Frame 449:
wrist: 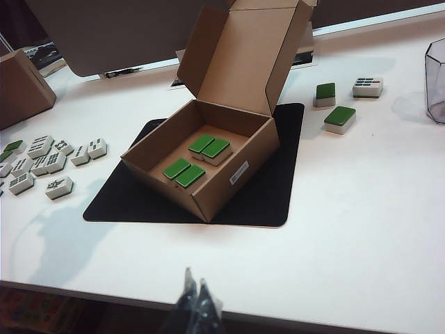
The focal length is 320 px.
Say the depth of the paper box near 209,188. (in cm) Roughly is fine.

44 centimeters

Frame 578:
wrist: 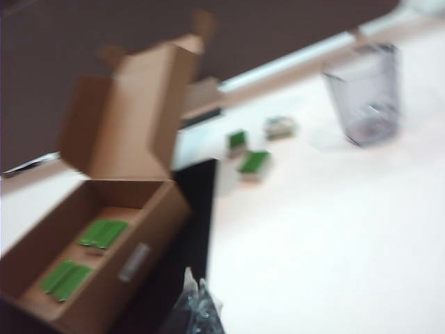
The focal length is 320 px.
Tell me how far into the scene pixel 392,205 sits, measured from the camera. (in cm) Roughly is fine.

31 centimeters

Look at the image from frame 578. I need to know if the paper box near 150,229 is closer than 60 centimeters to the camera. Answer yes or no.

yes

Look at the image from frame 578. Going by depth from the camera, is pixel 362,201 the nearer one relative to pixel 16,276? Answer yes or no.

yes

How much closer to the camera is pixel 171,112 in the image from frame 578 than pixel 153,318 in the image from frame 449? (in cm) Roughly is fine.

80 centimeters

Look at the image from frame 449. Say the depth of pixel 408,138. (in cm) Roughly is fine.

46 centimeters

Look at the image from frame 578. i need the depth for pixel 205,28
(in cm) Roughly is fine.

46 centimeters

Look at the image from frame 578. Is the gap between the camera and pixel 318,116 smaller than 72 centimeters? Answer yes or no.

yes

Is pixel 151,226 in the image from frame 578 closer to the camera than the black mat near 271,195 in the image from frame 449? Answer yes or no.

yes

